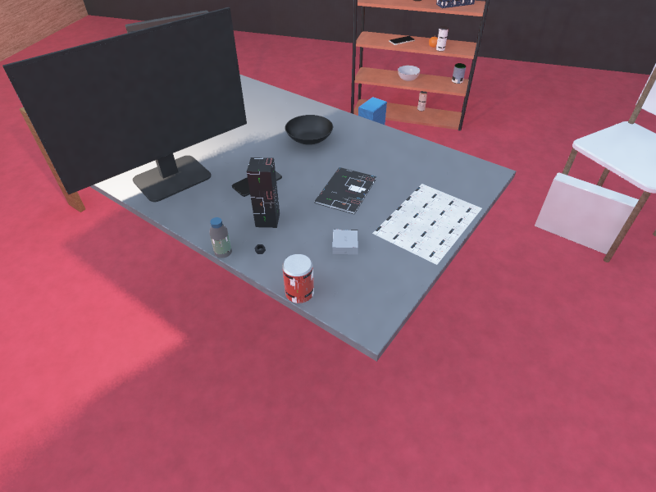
Seen from the camera, the bottle at (220, 239) lies at a depth of 123 centimeters.
The distance between the camera and the spot at (24, 76) comes out to 111 centimeters.
The depth at the spot at (78, 208) is 255 centimeters.
The nearer to the camera, of the can at (298, 278) and the monitor at (135, 102), is the can.
The estimated depth of the spot at (112, 272) from the camera is 225 centimeters.
From the viewpoint of this photo, the spot at (179, 331) is 200 centimeters away.
